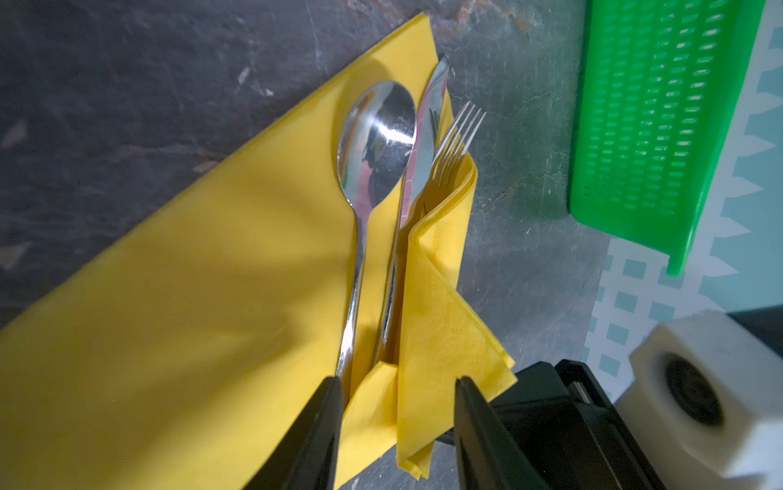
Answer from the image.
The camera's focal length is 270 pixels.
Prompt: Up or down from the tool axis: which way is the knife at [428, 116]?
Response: up

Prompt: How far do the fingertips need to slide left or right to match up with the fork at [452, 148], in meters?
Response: 0.033 m right

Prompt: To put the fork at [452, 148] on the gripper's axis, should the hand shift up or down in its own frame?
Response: up

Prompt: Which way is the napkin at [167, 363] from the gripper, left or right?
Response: left

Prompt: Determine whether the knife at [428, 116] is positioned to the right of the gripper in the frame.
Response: yes

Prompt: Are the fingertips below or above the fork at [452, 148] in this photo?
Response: below

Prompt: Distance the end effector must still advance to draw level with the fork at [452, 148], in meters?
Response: 0.089 m

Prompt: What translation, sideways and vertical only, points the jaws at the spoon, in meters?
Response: 0.005 m left, 0.075 m up

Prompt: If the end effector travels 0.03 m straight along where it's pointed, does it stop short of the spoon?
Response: yes

